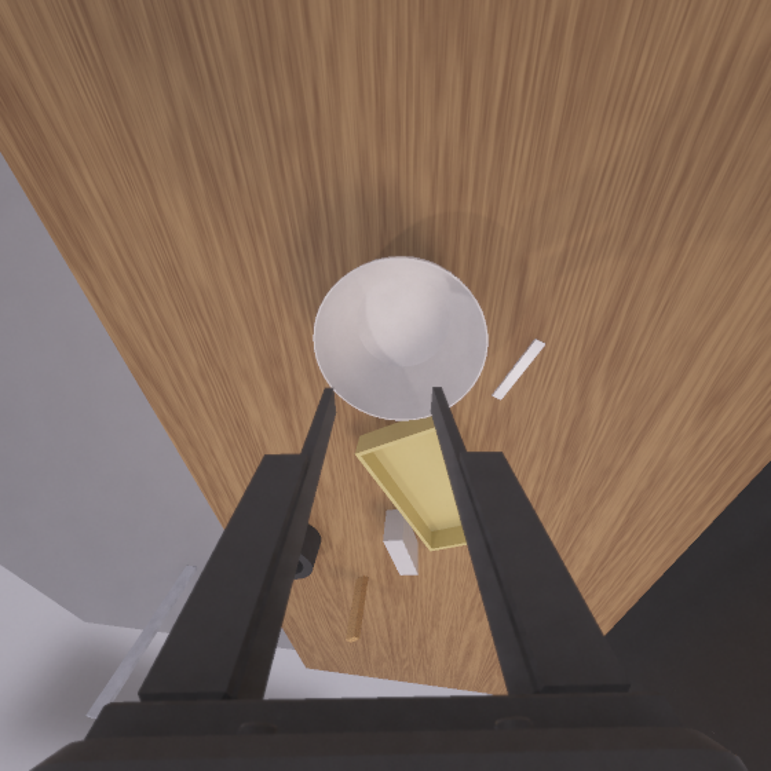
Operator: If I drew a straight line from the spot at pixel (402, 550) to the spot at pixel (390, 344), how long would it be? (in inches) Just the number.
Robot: 11.8
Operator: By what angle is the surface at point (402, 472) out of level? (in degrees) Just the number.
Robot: 0
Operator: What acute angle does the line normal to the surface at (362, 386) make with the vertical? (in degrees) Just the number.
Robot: 75
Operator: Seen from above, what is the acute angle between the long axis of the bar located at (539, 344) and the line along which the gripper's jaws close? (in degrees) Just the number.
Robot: 68
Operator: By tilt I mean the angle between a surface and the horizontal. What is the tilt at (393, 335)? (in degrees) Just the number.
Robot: 0
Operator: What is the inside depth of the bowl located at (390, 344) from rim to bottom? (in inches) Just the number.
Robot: 2.4
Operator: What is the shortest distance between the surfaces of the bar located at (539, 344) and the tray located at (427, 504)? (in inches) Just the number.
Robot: 2.4
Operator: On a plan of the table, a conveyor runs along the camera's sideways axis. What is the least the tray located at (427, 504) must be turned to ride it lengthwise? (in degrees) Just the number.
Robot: 61
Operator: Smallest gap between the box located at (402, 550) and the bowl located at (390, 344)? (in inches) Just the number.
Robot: 8.9
